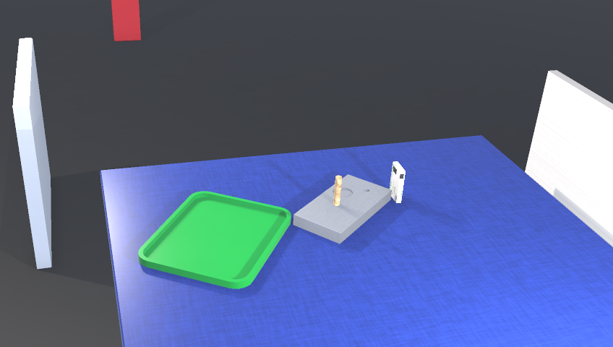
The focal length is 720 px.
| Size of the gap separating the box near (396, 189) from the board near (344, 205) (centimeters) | 0.5 centimetres |
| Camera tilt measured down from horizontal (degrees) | 29° |
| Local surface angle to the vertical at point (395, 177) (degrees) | 1° |
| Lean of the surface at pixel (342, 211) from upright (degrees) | 90° |
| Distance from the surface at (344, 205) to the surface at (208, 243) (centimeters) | 22.6 centimetres |
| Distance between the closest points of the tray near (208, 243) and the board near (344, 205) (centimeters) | 0.5 centimetres |
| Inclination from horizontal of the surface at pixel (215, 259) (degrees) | 0° |
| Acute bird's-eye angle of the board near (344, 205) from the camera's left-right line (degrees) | 57° |
